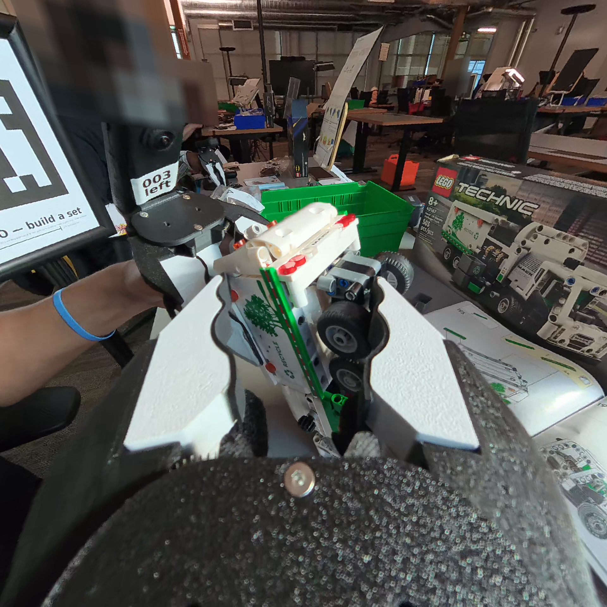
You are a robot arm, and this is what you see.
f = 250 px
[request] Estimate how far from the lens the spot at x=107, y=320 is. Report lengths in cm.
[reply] Approx. 26.9 centimetres
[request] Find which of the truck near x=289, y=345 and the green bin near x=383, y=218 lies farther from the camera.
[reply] The green bin
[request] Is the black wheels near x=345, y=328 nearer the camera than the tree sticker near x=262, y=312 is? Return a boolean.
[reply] True
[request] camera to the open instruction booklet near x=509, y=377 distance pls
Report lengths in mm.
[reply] Approx. 305 millimetres
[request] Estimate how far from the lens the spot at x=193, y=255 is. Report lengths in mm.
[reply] Approx. 202 millimetres
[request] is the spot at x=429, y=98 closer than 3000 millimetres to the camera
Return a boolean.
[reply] False
